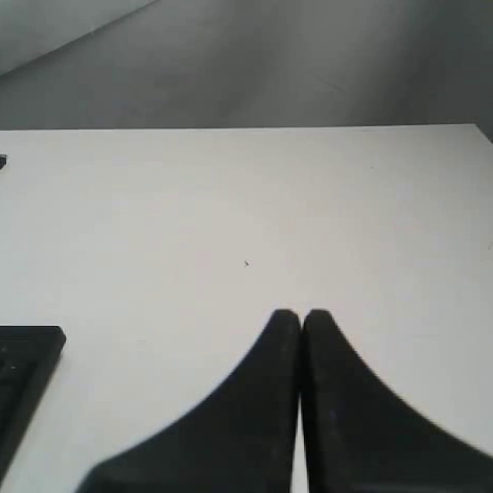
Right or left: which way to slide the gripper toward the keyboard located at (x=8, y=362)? left
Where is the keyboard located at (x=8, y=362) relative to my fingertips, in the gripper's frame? 172 mm left, then 111 mm down, then 166 mm forward
